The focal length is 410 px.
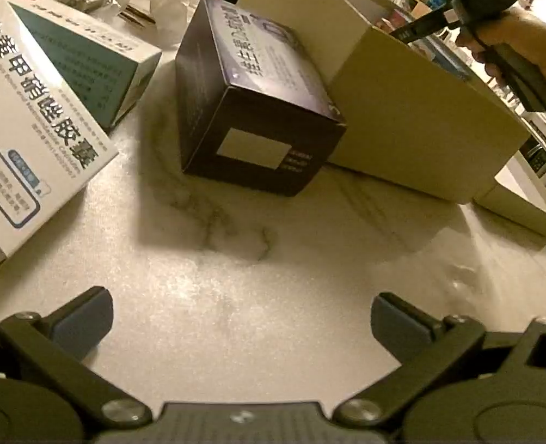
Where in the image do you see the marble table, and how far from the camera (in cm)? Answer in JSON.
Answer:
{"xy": [240, 242], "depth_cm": 22.5}

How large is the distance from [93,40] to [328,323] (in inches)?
7.63

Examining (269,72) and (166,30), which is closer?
(269,72)

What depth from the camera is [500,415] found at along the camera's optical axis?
2.16 inches

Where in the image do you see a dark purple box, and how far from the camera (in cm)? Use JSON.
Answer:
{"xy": [256, 99], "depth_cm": 20.7}

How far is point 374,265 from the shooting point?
0.27m

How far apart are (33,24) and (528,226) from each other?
1.942 feet

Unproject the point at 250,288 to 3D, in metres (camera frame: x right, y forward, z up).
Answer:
(-0.012, 0.208, -0.034)

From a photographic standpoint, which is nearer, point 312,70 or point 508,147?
point 312,70

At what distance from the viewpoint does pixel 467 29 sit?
0.993 feet

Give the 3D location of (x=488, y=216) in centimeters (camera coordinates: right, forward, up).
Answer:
(26.4, 44.3, 0.3)

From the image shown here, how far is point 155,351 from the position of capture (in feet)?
0.52

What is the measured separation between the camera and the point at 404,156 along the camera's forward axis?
33.0cm

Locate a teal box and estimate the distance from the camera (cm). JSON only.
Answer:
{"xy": [81, 45], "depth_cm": 16.7}

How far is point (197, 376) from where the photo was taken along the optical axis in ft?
0.53

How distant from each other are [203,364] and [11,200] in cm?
10.4

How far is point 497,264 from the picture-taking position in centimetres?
37.6

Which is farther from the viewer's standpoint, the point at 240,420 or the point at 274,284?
the point at 274,284

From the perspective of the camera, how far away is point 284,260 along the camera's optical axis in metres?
0.23

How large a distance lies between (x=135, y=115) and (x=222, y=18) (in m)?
0.09
